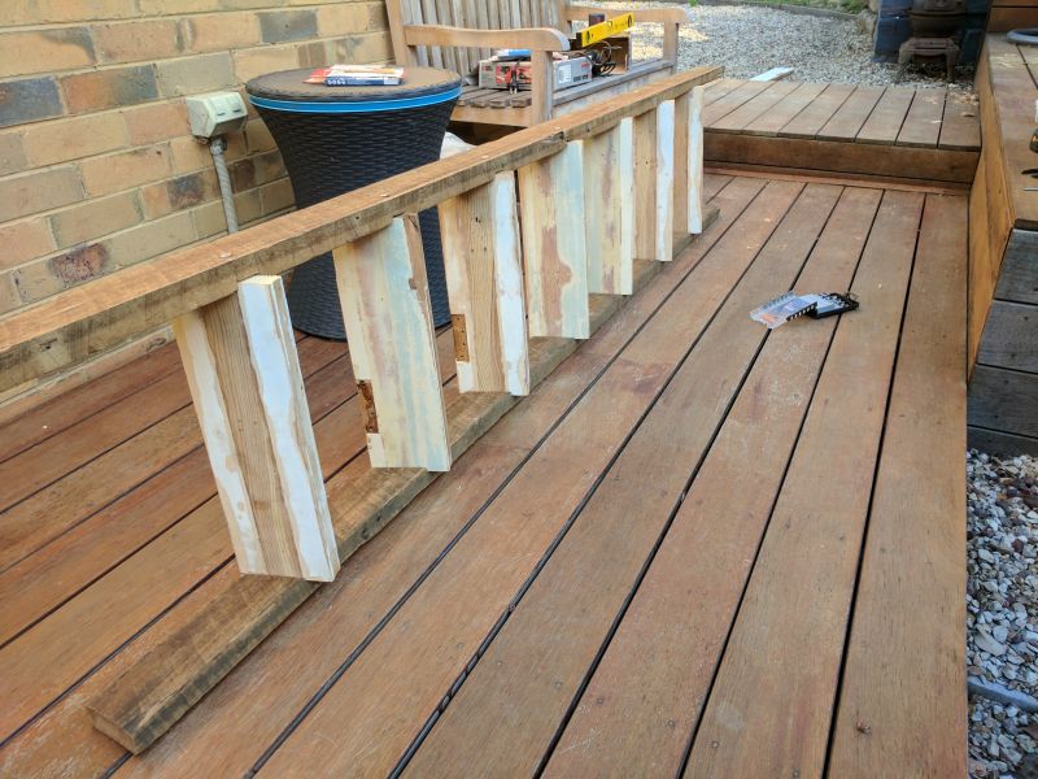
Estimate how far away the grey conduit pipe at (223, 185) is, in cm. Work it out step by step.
Endpoints: (214, 138), (234, 233)
Real span ≈ 29.1 cm
Apparent span = sqrt((234 - 214)^2 + (233 - 138)^2) = 97 px
Focal length ≈ 820 px
Depth = focal length * real span / apparent span = 820 * 29.1 / 97 = 246.0 cm
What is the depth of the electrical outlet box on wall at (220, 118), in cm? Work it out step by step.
Endpoints: (186, 113), (248, 113)
Real span ≈ 17.5 cm
Apparent span = 248 - 186 = 62 px
Depth = focal length * real span / apparent span = 820 * 17.5 / 62 = 231.5 cm
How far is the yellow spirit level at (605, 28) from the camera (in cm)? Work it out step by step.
Endpoints: (576, 40), (634, 20)
Real span ≈ 25.7 cm
Apparent span = sqrt((634 - 576)^2 + (40 - 20)^2) = 61 px
Depth = focal length * real span / apparent span = 820 * 25.7 / 61 = 345.5 cm
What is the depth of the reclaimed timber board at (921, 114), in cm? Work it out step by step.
Endpoints: (928, 88), (917, 146)
Real span ≈ 28.1 cm
Apparent span = sqrt((928 - 917)^2 + (146 - 88)^2) = 59 px
Depth = focal length * real span / apparent span = 820 * 28.1 / 59 = 390.5 cm
